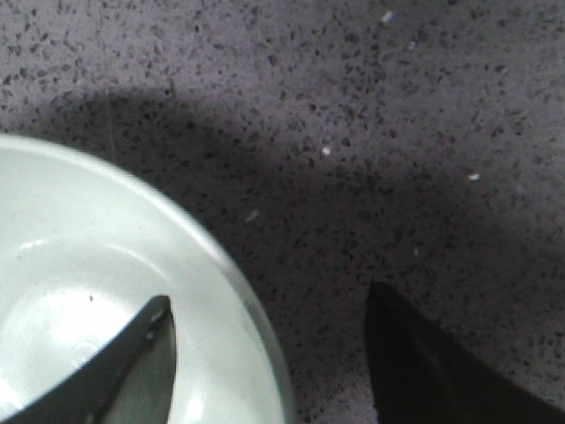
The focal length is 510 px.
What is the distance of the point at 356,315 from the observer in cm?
16.0

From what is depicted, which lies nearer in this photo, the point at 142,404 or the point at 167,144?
the point at 142,404

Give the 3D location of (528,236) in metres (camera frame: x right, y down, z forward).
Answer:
(0.074, 0.007, 0.158)

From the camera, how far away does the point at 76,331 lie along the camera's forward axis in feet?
0.53

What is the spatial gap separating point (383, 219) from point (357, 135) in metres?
0.03

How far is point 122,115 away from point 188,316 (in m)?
0.07

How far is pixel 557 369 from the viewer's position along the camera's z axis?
6.33 inches

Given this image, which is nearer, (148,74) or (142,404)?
(142,404)

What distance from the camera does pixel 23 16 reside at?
154mm

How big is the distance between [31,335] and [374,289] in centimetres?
11.3

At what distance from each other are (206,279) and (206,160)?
0.04 metres

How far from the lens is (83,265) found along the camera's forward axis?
15.6 cm

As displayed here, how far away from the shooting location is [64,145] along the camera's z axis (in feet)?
0.52

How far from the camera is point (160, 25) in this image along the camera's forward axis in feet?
0.50

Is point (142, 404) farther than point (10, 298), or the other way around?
point (10, 298)

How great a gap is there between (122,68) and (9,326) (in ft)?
0.29

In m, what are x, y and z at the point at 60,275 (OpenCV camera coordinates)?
(-0.069, 0.020, 0.158)

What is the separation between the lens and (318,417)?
6.42 inches

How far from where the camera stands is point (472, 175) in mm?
156

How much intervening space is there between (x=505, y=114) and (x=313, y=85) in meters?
0.06

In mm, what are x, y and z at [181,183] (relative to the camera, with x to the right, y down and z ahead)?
(-31, -9, 158)
